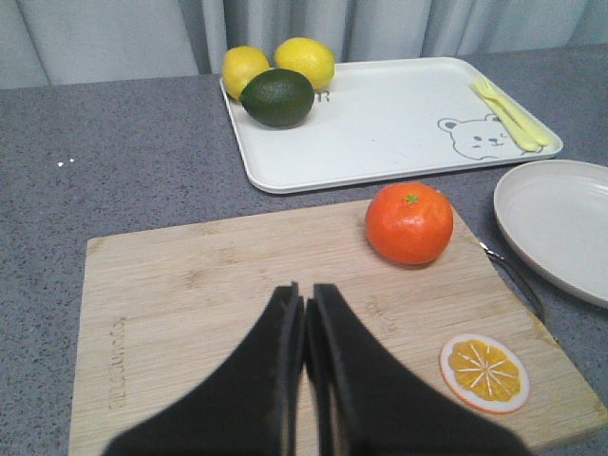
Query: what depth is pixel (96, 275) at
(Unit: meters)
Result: 0.359 meters.
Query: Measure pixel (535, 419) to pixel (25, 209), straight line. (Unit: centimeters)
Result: 44.5 centimeters.
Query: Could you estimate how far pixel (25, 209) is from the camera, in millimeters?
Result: 432 millimeters.
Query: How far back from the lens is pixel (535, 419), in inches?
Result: 11.7 inches.
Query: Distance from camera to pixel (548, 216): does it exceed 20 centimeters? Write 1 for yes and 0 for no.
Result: 1
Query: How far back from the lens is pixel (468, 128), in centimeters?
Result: 58.6 centimeters.
